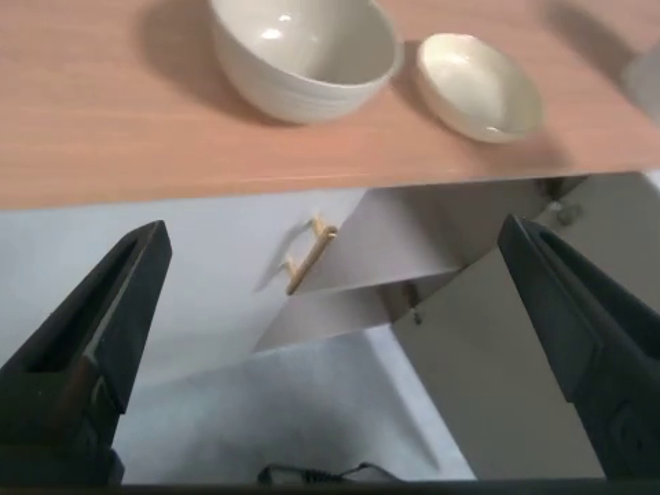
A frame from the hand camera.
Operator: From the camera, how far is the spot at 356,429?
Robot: Along the camera's viewing axis, the spot at 356,429 is 41.8 inches out.
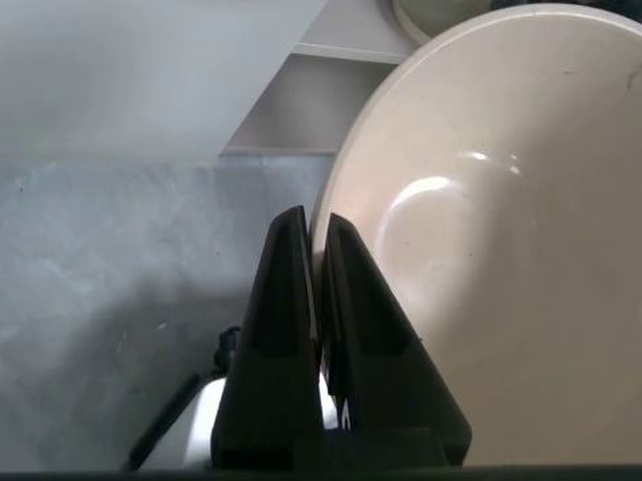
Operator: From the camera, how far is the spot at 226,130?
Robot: Along the camera's viewing axis, the spot at 226,130 is 22.2 inches out.
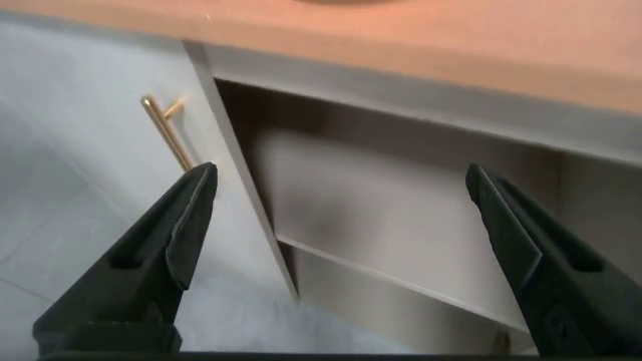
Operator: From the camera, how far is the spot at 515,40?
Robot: Along the camera's viewing axis, the spot at 515,40 is 6.6 inches out.
